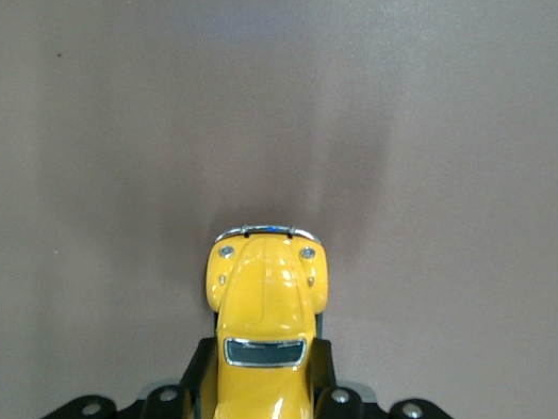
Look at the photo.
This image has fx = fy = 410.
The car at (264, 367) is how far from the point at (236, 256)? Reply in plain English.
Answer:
I get 3.9cm.
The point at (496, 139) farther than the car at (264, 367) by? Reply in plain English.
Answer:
by 2.2cm
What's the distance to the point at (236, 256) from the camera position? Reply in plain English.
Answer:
Looks like 14.9cm.
